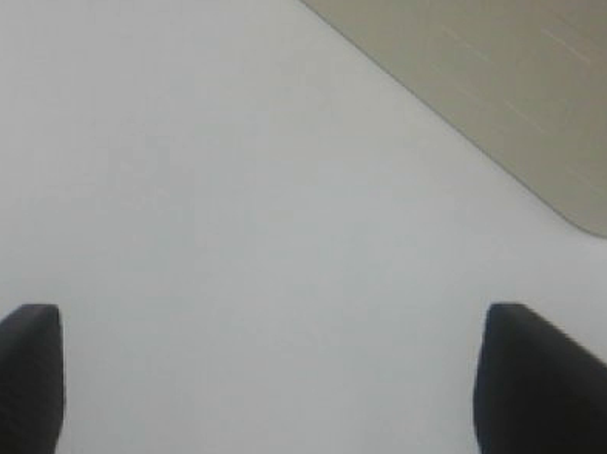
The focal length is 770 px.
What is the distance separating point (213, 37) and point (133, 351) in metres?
0.228

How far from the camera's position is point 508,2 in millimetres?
363

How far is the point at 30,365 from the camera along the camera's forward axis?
0.103m

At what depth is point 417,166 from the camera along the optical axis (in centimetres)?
45.3

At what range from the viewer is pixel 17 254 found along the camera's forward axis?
41.4cm

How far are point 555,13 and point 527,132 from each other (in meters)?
0.080

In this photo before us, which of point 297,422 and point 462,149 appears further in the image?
point 462,149

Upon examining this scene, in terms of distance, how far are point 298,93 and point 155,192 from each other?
114 millimetres

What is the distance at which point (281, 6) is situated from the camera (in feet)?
1.739

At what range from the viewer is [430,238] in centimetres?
42.6

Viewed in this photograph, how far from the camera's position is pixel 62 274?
1.341 feet

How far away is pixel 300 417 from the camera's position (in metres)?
0.369

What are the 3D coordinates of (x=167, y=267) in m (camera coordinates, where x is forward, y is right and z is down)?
(0.412, -0.072, 0.022)

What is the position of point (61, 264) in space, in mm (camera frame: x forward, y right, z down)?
(411, -129, 20)

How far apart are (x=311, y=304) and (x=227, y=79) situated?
0.169 m

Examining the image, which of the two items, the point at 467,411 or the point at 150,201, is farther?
the point at 150,201

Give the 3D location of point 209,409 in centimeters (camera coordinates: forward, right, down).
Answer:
(37.0, -4.4, 8.5)

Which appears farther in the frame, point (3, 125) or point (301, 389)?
point (3, 125)

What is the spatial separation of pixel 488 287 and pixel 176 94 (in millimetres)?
222

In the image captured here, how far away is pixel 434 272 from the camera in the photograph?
1.357 feet

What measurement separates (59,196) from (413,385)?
21.9 centimetres
